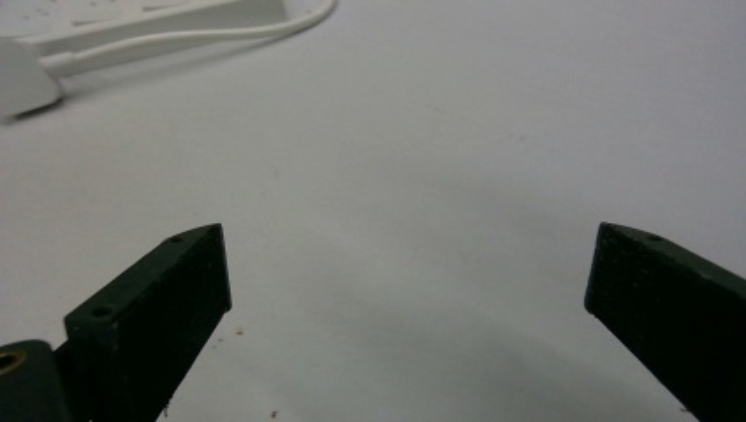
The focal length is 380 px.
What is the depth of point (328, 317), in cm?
13.2
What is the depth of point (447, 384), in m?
0.115
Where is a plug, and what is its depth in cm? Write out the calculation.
Position in the image: (29, 87)
Edges: (31, 51), (31, 109)
Span in pixels = 109 - 51 = 58 px
True span ≈ 3.3 cm
Distance from the camera = focal length · true span / span in pixels = 380 · 3.3 / 58 = 21.6 cm
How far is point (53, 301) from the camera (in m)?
0.145
